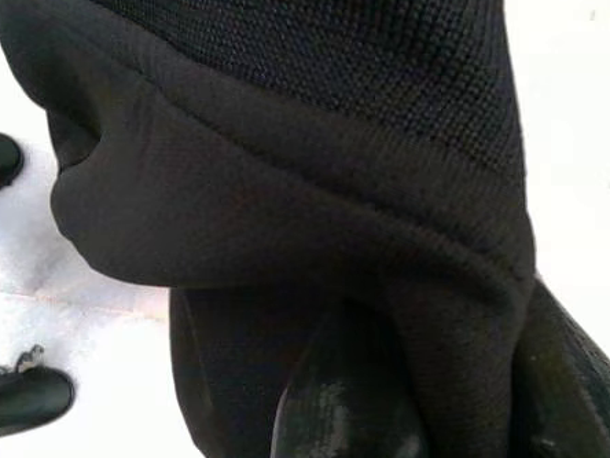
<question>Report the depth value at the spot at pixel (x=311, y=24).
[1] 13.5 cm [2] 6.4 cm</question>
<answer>[2] 6.4 cm</answer>
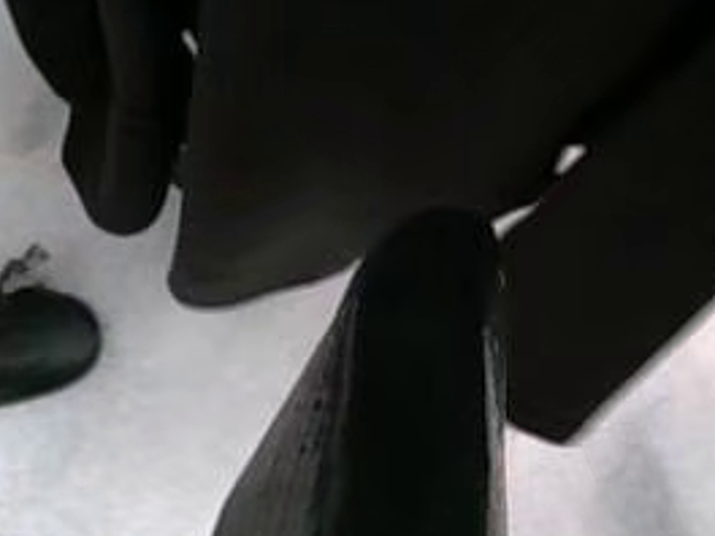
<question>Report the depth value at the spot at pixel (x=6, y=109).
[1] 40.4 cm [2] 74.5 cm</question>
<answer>[2] 74.5 cm</answer>
